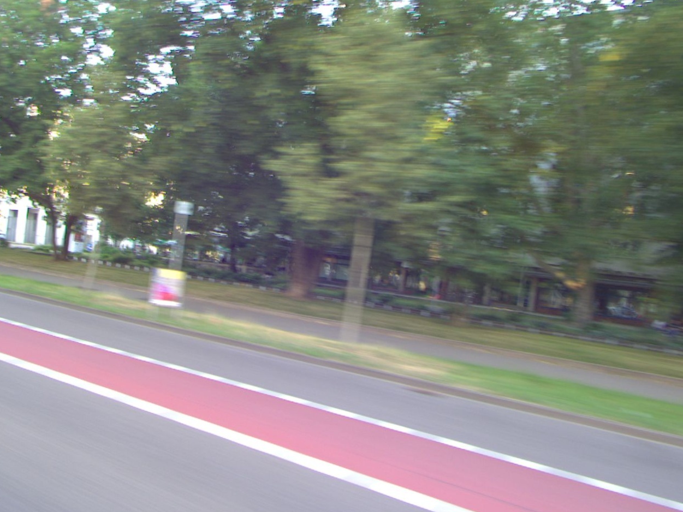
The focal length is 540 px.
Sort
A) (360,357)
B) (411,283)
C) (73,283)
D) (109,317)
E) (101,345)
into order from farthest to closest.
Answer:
1. (411,283)
2. (73,283)
3. (109,317)
4. (360,357)
5. (101,345)

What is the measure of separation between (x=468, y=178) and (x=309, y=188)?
181 inches

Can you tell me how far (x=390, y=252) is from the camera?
16.7m

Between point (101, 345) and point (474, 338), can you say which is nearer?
point (101, 345)

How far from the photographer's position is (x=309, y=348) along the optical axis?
1103 cm

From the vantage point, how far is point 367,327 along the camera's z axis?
16.1 metres

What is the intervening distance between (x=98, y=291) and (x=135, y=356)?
1094 centimetres

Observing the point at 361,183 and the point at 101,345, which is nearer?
the point at 101,345

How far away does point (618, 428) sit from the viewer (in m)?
8.08

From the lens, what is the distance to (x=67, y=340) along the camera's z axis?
28.4ft

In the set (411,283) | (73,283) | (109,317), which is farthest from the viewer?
(411,283)

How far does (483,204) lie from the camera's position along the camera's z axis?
626 inches

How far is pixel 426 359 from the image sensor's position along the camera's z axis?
12049 mm

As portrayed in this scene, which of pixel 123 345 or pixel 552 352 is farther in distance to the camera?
pixel 552 352

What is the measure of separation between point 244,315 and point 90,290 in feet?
19.1

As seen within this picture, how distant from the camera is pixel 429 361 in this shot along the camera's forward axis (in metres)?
11.9

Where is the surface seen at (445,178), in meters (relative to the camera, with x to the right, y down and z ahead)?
(2.72, -1.96, 14.86)

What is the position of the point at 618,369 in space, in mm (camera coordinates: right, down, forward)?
(6330, 2555, 13256)

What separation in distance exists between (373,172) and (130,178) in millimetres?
8155

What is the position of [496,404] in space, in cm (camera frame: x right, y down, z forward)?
(240, 226, 876)

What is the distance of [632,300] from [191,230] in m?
39.6

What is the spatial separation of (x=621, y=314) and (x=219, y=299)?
40487 mm

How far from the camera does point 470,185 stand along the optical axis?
14.9 m
